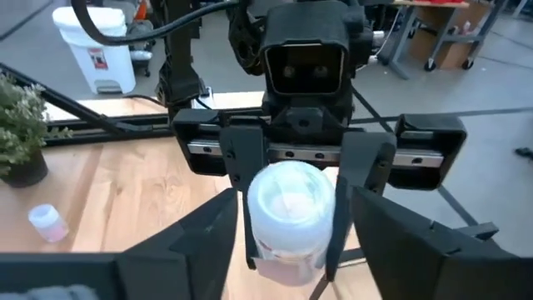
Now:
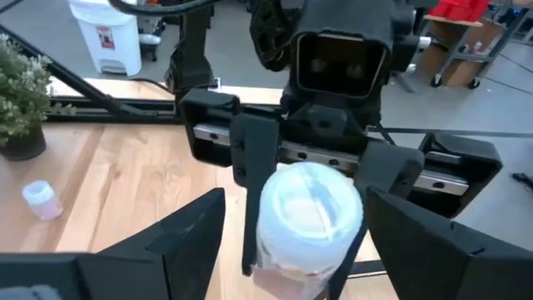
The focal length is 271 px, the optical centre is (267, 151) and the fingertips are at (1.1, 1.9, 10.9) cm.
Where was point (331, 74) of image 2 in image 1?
[302, 77]
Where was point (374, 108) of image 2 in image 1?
[347, 101]
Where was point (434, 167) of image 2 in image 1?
[413, 144]
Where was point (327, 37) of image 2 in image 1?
[291, 46]
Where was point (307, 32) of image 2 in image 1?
[271, 45]
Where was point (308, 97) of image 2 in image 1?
[285, 100]
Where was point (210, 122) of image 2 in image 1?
[201, 137]
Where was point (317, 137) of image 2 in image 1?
[300, 136]
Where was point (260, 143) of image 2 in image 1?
[248, 150]
